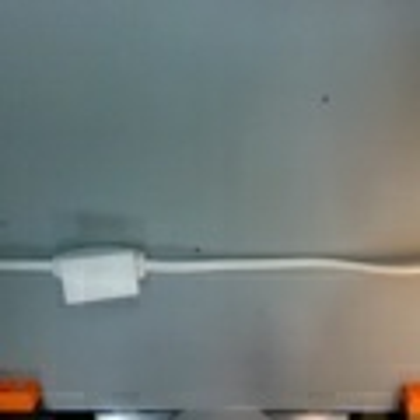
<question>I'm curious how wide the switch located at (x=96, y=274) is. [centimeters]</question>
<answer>About 3.3cm, judging by the image.</answer>
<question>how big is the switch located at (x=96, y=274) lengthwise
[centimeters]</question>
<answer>close to 5.4cm</answer>
